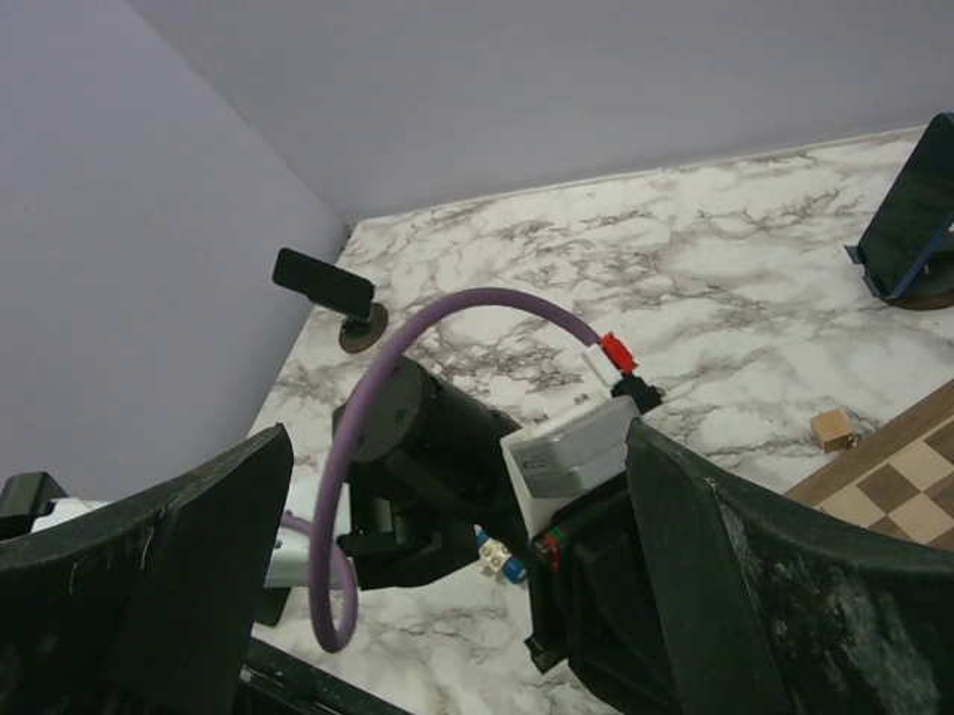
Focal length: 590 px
For the small tan wooden cube, the width is 29 mm.
In camera coordinates, the phone at x=910, y=227 has a depth of 485 mm.
By my estimate, the small tan wooden cube is 490 mm from the camera.
